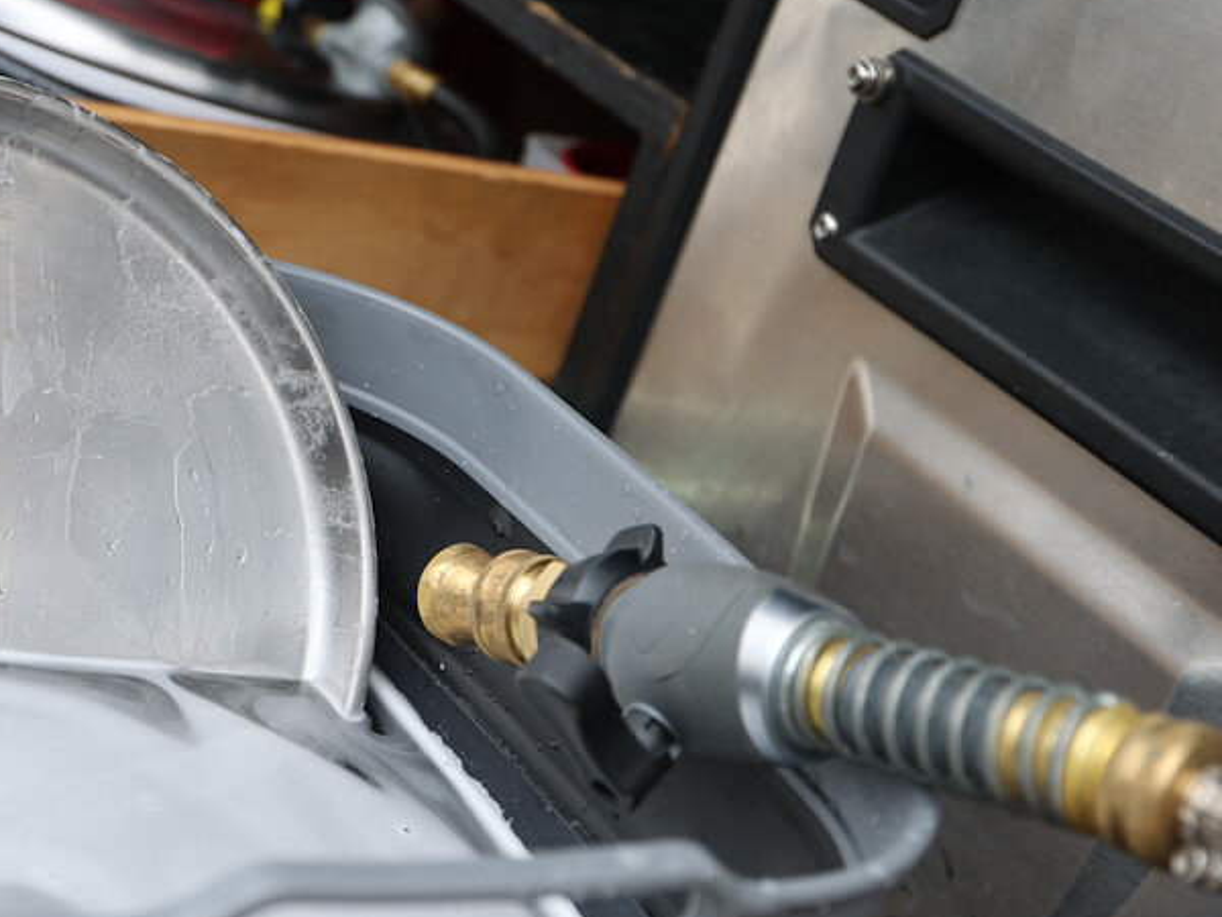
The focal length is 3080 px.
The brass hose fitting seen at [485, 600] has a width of thirty millimetres.
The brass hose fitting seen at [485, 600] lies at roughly eight hundred seventy-two millimetres from the camera.
